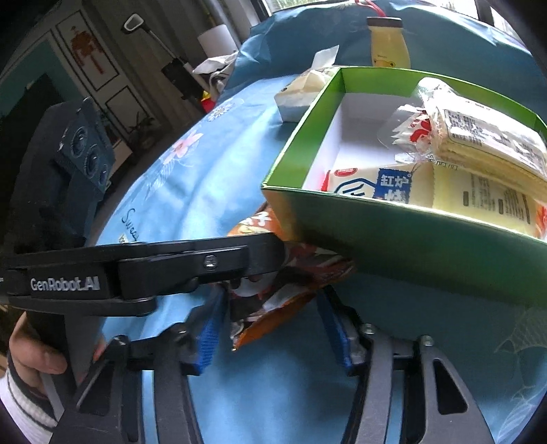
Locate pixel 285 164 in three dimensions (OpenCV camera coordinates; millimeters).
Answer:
(7, -37, 109)

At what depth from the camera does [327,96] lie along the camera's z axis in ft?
0.480

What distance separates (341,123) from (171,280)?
0.211 metres

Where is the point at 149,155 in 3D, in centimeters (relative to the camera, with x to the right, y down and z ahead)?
(-117.2, -75.4, 169.1)

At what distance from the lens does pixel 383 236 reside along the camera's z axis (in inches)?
3.33

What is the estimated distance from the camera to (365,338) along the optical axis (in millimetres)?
68

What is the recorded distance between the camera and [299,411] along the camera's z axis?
8.8 cm

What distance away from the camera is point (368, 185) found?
13.0 centimetres

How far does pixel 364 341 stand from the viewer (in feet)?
0.223

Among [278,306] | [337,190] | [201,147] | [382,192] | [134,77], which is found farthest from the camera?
[134,77]

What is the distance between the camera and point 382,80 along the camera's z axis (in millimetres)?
160

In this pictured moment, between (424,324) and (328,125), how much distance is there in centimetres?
16.7

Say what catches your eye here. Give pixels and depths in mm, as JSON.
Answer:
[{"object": "green box", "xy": [410, 239], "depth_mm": 77}, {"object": "bag", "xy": [281, 294], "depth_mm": 102}]

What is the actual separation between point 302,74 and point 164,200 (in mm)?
253

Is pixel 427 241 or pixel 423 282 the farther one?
pixel 423 282

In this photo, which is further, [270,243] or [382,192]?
[382,192]

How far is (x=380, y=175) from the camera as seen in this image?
0.126 m

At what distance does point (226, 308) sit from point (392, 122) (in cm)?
16.1
